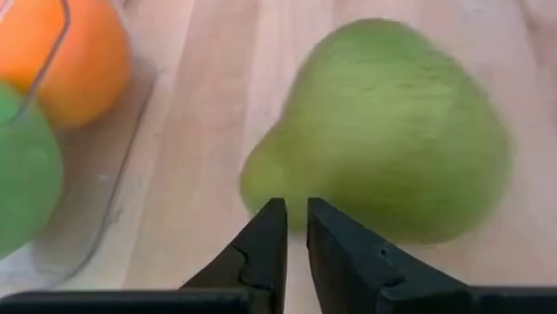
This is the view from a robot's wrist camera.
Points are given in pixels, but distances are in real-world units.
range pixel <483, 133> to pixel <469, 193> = 0.7 in
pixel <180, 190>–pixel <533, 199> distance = 6.0 in
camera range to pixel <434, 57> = 4.6 in
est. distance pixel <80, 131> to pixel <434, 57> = 7.7 in
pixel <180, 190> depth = 7.1 in
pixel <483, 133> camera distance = 4.4 in
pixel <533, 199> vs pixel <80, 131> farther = Pixel <80, 131>
